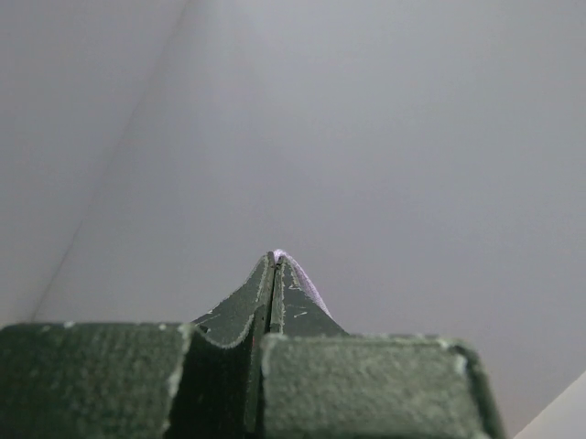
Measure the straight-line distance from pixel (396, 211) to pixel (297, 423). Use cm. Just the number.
74.4

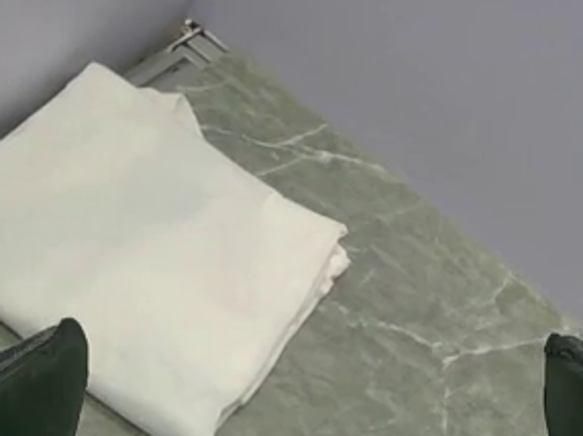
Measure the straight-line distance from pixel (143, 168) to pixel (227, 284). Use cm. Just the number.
10.8

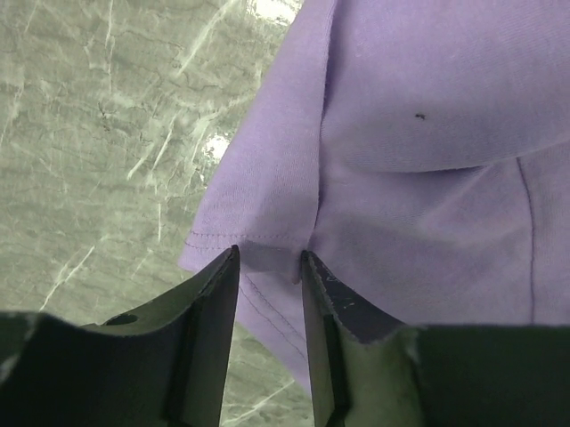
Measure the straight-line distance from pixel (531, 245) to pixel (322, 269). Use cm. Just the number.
7.9

